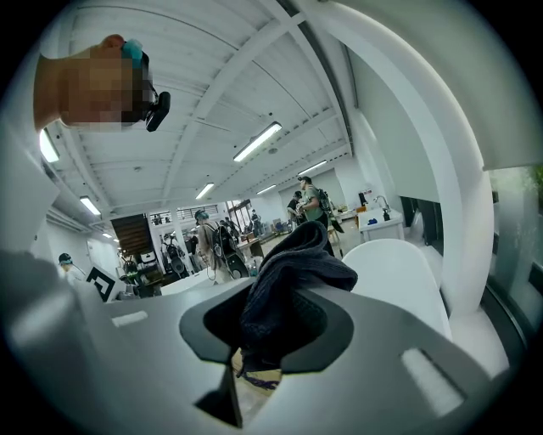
Question: Seen from the camera, which is farther off, the point at (253, 166) or the bunched dark blue cloth near (293, 267)?
Answer: point at (253, 166)

Question: Please give distance of the point at (210, 175) from the bunched dark blue cloth near (293, 267). (Unit: meters) Digits only.
Answer: 4.11

Question: the point at (278, 119) further from lens than the point at (210, 175)
Answer: no

Question: Answer this for the image: the point at (219, 154) closer to the camera than the point at (251, 142)?
Answer: no

Question: What distance separates the point at (297, 149) from the camera, in meters? Digits only.
Answer: 3.57

Question: Now find how far the point at (253, 166) is from the point at (278, 119). (Unit: meters) Digits only.
Answer: 1.96

